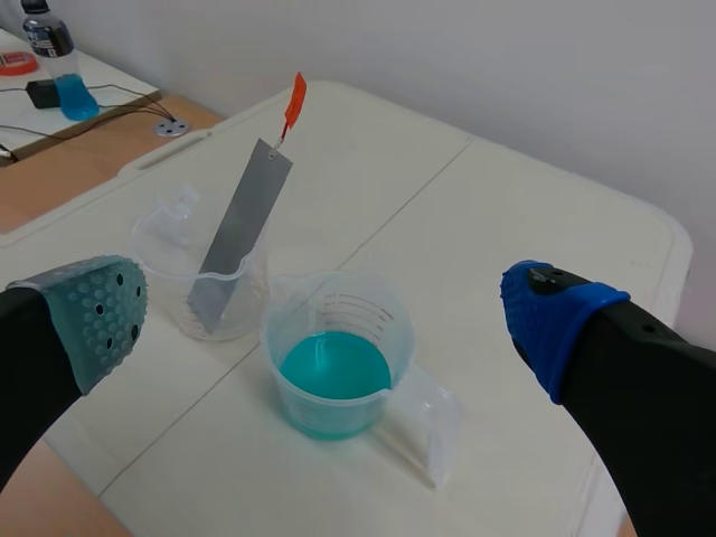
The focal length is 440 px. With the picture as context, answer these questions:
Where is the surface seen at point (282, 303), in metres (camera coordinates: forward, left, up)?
(0.289, 0.054, -0.025)

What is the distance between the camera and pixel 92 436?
0.299 metres

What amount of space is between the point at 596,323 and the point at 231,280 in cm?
27.1

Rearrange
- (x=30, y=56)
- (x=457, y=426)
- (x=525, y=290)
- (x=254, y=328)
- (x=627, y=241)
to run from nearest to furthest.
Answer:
(x=525, y=290) < (x=457, y=426) < (x=254, y=328) < (x=627, y=241) < (x=30, y=56)

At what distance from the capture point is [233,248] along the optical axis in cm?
33.1

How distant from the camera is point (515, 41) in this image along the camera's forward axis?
1.844 feet

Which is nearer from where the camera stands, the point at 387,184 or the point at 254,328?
the point at 254,328

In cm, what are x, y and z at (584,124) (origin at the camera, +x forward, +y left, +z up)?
(57.6, -29.2, 18.8)

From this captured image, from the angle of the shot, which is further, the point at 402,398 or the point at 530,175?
the point at 530,175

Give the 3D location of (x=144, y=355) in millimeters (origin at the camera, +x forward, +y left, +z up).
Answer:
(344, 173, -70)

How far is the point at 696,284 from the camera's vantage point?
0.615 m

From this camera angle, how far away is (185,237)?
35.6 centimetres

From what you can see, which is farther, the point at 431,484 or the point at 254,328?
the point at 254,328

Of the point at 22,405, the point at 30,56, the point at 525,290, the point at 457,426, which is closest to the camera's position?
the point at 22,405

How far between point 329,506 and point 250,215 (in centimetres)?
20.7

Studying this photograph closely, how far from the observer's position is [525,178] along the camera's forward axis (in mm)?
538

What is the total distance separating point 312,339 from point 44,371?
9.49 inches

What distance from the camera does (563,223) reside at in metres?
0.492

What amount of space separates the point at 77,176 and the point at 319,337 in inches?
29.42

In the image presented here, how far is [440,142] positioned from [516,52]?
15.5 centimetres

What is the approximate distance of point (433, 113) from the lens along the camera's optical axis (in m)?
0.693

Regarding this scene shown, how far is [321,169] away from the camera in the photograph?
0.522 metres

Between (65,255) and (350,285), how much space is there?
0.288 metres
